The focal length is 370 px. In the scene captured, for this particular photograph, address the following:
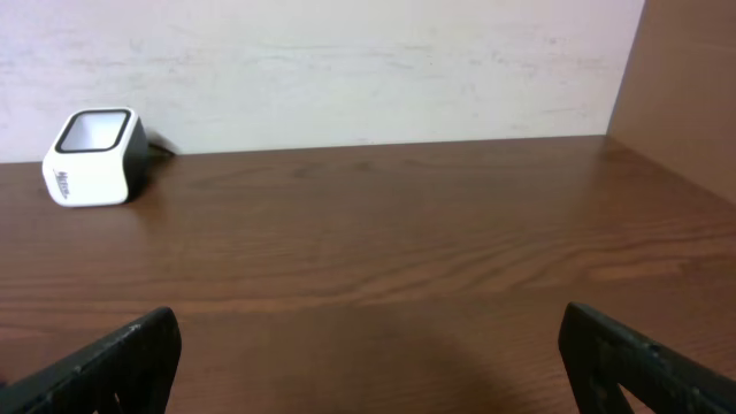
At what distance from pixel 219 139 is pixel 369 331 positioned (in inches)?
16.18

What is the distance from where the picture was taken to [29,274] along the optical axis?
34.4cm

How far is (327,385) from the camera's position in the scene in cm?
25.0

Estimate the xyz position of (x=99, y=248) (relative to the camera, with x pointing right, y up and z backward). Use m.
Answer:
(-0.270, -0.044, -0.377)

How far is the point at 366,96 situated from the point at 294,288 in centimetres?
34.0

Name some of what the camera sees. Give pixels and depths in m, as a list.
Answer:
- scanner (94, 155): 0.416 m

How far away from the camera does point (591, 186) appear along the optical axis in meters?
0.483

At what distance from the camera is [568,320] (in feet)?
0.304

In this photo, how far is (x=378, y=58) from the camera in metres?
0.538

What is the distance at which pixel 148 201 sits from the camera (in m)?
0.454

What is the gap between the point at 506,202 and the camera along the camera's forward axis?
44.7 cm

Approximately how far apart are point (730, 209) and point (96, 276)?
0.687 metres

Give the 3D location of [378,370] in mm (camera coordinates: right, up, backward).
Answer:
(10, -115, -258)

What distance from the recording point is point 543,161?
1.804 feet

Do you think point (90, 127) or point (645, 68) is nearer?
point (90, 127)

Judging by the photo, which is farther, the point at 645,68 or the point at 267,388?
the point at 645,68

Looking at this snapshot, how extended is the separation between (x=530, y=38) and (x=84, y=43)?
2.027 feet

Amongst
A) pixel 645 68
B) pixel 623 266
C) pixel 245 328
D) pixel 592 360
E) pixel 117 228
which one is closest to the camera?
pixel 592 360
